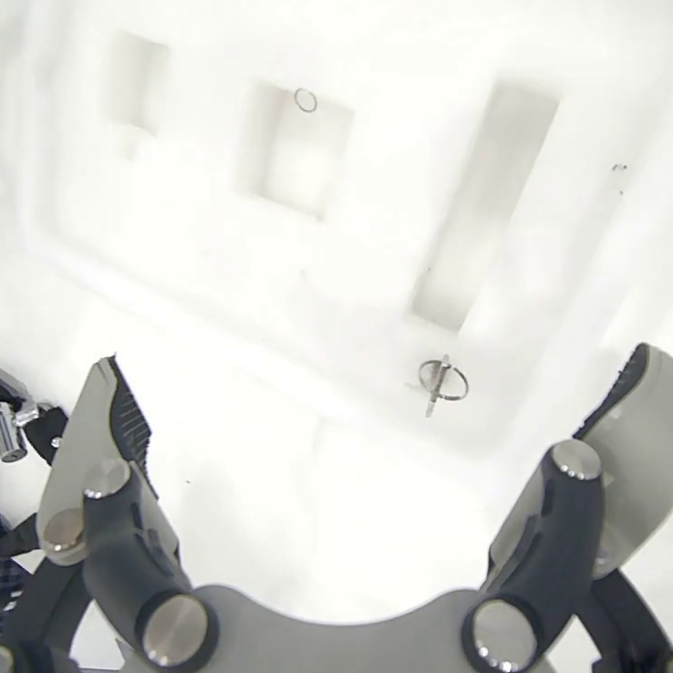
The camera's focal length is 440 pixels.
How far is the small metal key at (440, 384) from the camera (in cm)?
19.1
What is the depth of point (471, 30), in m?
0.154
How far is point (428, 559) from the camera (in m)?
0.255
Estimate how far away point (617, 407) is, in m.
0.084
